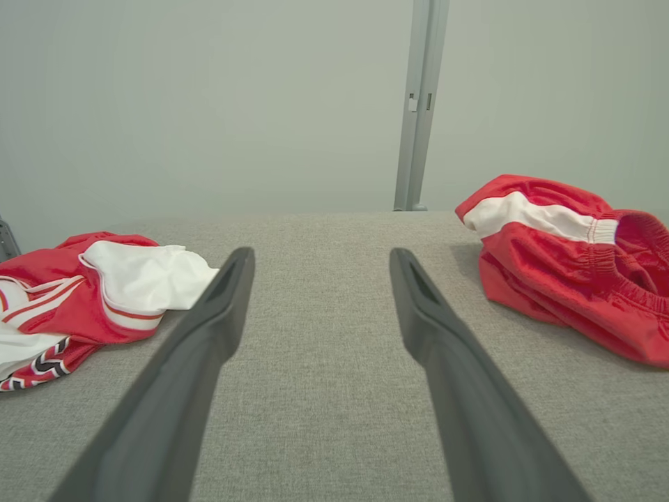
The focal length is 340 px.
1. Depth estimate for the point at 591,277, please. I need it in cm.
27 cm.
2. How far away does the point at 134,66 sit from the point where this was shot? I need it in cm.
64 cm.
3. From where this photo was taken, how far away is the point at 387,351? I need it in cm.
27 cm.
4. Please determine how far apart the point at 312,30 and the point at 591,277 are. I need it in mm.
637 mm.
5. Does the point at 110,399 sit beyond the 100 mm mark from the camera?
Yes.
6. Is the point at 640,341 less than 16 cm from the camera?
No.
